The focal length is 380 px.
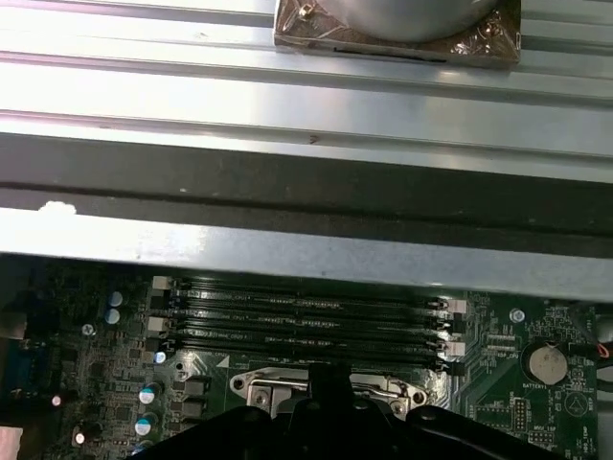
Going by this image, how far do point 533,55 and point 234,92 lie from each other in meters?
0.201

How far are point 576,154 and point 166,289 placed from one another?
266 millimetres

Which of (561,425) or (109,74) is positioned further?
(109,74)

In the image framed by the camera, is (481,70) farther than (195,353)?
Yes

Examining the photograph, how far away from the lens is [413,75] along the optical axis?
248 mm

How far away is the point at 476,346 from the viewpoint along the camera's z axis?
202 mm

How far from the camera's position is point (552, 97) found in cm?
25.0

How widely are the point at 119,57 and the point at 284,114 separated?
0.115 metres

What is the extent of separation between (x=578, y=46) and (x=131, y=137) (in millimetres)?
305

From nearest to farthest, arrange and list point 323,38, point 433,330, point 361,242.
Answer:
point 361,242 < point 433,330 < point 323,38

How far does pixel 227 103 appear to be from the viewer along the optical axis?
245 millimetres

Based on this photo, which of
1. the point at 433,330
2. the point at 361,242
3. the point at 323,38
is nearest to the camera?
the point at 361,242

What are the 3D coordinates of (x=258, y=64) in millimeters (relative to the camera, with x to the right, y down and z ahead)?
(-30, -110, 247)

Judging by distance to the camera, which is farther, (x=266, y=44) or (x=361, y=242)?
(x=266, y=44)

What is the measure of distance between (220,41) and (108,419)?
0.764 ft

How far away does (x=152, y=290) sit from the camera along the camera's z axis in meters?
0.190

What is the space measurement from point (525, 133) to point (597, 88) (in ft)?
0.200

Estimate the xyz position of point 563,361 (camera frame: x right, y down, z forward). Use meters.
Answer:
(0.135, 0.066, 0.196)

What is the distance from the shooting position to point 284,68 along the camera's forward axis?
24.7 centimetres

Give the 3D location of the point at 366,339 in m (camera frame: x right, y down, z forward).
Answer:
(0.033, 0.055, 0.200)

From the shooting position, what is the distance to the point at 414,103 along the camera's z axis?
9.74 inches

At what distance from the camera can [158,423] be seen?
194mm

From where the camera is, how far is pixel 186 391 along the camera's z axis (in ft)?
0.625
